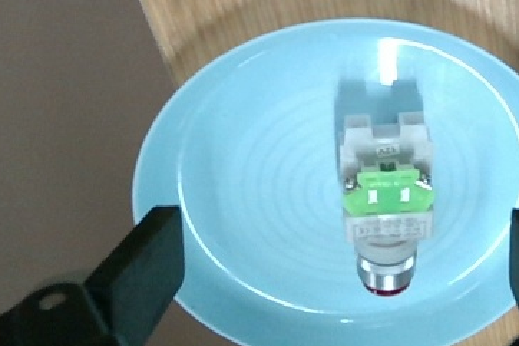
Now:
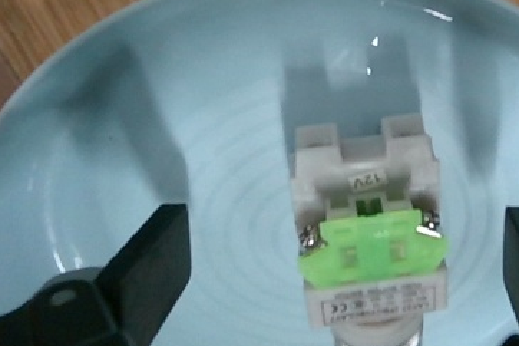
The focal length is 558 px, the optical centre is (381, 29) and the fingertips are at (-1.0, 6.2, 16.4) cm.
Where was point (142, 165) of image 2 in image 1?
[242, 135]
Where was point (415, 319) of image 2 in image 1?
[411, 245]
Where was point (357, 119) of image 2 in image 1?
[382, 114]
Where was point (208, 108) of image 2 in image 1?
[287, 101]
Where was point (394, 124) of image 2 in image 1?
[406, 117]
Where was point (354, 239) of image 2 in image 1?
[377, 185]
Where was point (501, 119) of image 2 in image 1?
[475, 120]
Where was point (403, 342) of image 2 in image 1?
[403, 260]
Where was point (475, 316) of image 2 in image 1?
[455, 261]
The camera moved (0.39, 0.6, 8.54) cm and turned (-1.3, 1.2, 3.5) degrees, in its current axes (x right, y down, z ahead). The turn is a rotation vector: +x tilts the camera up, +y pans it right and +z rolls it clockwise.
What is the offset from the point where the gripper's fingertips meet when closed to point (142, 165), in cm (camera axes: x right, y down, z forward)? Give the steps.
In image 1: (242, 135)
Lens distortion: small
Without the rotation = (242, 135) rotated by (1.3, -1.2, -3.5) degrees = (237, 131)
Shift in x = 237 - 142 = 95 px
Pixels from centre = 237 - 381 = -144 px
Depth = (focal length × move right - pixels from centre × move ahead) / shift = (558 × 0.39 - (-144) × 8.54) / 95 = (217.62 - (-1229.76)) / 95 = 1447.38 / 95 = 15.2 cm
Right of the camera = (x - centre x) × depth / focal length = (142 - 381) × 15.2 / 558 = -6.5 cm
Down from the camera = (y - centre y) × depth / focal length = (165 - 29) × 15.2 / 558 = 3.7 cm
From the fingertips = (right, down, depth) - fingertips = (-6.5, 3.7, 15.2) - (-1.0, 6.2, 16.4) = (-5.5, -2.5, -1.2) cm
Would the fingertips close on that exact spot? no
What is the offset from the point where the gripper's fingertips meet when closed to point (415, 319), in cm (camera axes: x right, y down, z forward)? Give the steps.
In image 1: (411, 245)
Lens distortion: small
Without the rotation = (411, 245) rotated by (1.3, -1.2, -3.5) degrees = (412, 228)
Shift in y = 228 - 319 = -91 px
Pixels from centre = 228 - 29 = 199 px
Depth = (focal length × move down - pixels from centre × move ahead) / shift = (558 × 0.6 - 199 × 8.54) / (-91) = (334.8 - 1699.46) / (-91) = -1364.66 / (-91) = 15.0 cm
Right of the camera = (x - centre x) × depth / focal length = (415 - 381) × 15.0 / 558 = 0.9 cm
Down from the camera = (y - centre y) × depth / focal length = (319 - 29) × 15.0 / 558 = 7.8 cm
From the fingertips = (right, down, depth) - fingertips = (0.9, 7.8, 15.0) - (-1.0, 6.2, 16.4) = (1.9, 1.6, -1.4) cm
Would the fingertips close on that exact spot? maybe
